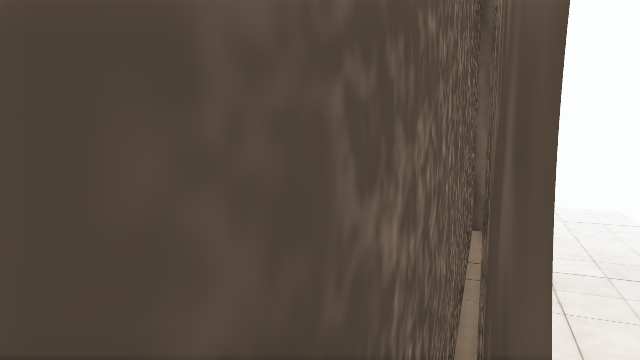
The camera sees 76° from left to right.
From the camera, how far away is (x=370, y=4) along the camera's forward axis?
0.917 ft

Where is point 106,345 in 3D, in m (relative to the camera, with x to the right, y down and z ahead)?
(-0.048, 0.037, 0.093)

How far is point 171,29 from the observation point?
10.7 cm

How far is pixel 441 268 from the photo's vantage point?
87.7cm

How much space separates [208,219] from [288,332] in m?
0.08

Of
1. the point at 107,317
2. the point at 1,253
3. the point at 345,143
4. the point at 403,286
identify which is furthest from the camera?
the point at 403,286

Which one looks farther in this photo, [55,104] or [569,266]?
[569,266]

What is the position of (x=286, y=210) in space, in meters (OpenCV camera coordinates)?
(-0.014, 0.013, 0.174)

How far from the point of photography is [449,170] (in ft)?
3.15

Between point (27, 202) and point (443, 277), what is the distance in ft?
3.11

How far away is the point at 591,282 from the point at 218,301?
8.714 ft

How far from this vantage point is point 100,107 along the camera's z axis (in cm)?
8.8

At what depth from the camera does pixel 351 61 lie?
247 millimetres

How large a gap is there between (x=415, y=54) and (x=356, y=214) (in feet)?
0.85

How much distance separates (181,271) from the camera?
0.12m

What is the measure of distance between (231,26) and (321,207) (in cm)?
10.6

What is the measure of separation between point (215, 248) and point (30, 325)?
0.06 meters

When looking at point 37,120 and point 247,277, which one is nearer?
point 37,120

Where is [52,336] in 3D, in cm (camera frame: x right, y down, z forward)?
(-5.2, 3.1, 8.1)

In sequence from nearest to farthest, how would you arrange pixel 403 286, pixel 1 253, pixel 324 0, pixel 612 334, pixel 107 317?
pixel 1 253
pixel 107 317
pixel 324 0
pixel 403 286
pixel 612 334

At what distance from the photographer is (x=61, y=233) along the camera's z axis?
0.08 metres

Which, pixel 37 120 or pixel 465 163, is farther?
pixel 465 163

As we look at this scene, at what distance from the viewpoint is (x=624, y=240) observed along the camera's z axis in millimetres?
3064
